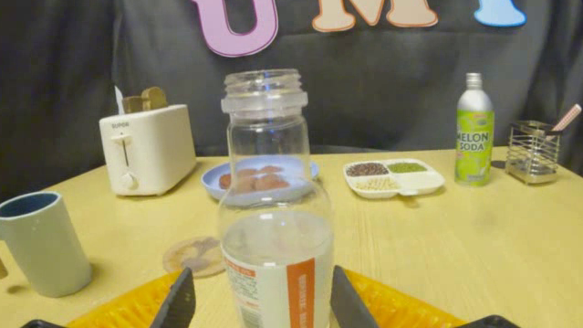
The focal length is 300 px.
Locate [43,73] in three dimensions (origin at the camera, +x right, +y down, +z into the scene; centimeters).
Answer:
(-83.6, -34.9, 71.0)

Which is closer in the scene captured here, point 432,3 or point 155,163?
point 155,163

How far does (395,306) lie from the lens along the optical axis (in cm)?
10.4

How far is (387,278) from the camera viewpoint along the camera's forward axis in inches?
9.97

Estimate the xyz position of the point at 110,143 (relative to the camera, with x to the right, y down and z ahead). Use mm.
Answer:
(-343, -42, 497)

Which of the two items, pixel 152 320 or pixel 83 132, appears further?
pixel 83 132

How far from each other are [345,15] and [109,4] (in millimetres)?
993

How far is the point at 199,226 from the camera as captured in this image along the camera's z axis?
39.5cm

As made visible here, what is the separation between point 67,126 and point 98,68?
301mm

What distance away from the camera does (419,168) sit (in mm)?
506

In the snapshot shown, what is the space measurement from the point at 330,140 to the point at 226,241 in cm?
77.2

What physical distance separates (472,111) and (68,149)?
114.8cm

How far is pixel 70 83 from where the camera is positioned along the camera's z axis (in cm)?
83.0

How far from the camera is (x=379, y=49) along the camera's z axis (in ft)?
2.431

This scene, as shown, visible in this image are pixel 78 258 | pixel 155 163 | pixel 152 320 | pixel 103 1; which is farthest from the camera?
pixel 103 1

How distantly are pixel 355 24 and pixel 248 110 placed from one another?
2.515 ft

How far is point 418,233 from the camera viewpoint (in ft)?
1.064

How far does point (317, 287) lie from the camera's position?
143 mm

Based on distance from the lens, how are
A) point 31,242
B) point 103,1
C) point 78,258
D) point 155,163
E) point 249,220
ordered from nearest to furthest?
point 249,220 → point 31,242 → point 78,258 → point 155,163 → point 103,1

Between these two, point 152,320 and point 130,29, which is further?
point 130,29

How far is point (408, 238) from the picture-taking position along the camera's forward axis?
318 millimetres

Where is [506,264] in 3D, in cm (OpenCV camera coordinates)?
(22.3, 11.9, 23.2)

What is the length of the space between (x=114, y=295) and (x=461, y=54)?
0.913 m
